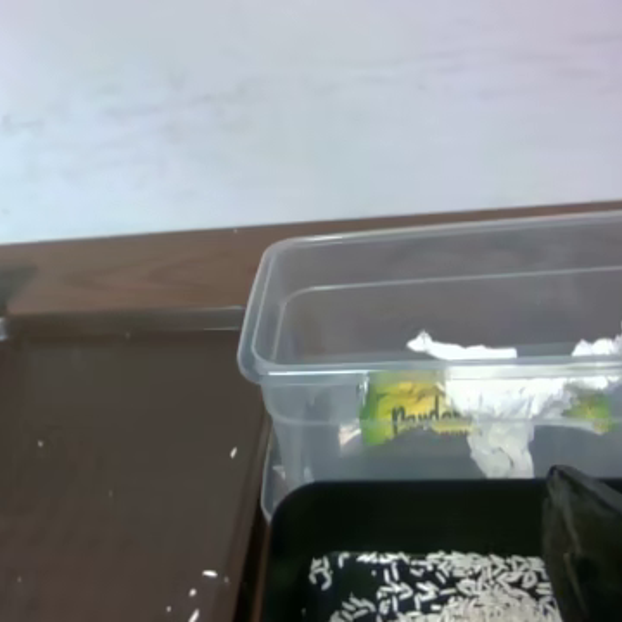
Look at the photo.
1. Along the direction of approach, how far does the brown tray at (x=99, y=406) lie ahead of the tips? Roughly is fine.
Looks like 25 cm.
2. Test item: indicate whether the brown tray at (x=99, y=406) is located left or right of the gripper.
That's left.
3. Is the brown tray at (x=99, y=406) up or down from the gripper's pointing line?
It's down.
